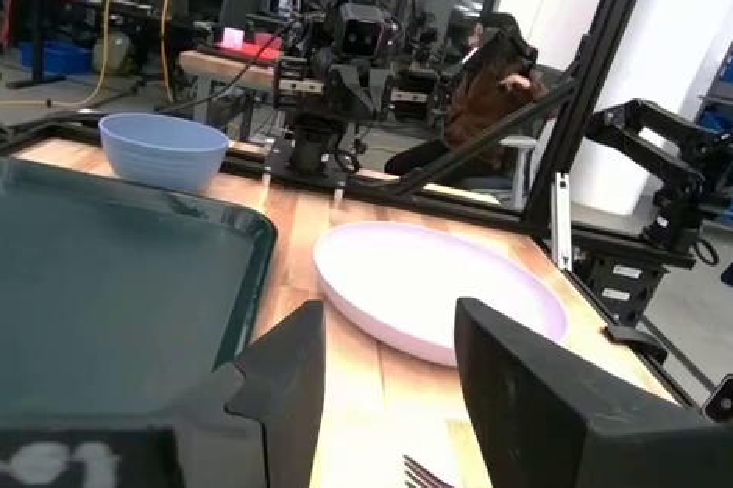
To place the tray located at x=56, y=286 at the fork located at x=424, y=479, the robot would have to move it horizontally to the right in the image.
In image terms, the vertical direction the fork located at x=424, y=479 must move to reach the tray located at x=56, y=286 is up.
